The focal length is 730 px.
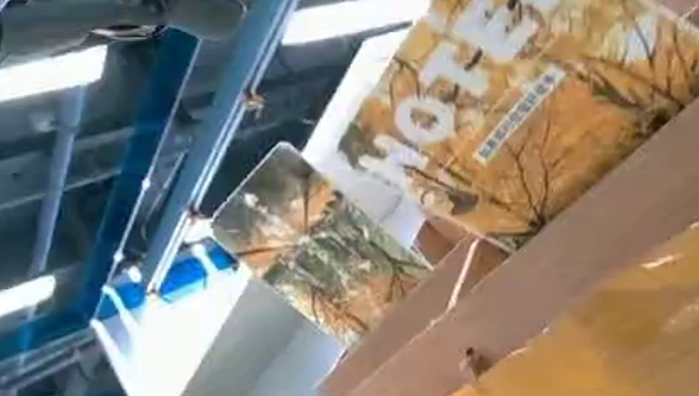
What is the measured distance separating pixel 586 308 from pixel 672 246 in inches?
0.79

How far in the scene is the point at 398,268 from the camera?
19.4 centimetres

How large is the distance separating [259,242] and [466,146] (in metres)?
0.101

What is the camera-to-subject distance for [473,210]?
0.134 metres

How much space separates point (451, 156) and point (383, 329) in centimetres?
9.0

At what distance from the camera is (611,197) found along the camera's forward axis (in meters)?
0.117

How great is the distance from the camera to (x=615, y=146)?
11.6cm

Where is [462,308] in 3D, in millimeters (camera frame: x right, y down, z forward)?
(23, 23, 150)

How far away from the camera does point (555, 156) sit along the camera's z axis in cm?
12.1

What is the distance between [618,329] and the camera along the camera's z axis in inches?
4.81

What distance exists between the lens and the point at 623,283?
0.390ft

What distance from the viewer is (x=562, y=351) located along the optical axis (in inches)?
5.18

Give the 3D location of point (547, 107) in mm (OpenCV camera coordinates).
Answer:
(31, -14, 116)

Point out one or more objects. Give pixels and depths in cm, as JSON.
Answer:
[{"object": "cardboard wall", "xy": [687, 185], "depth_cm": 10.7}, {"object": "card", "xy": [527, 77], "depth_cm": 11.3}]

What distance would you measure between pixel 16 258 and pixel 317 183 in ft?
12.107
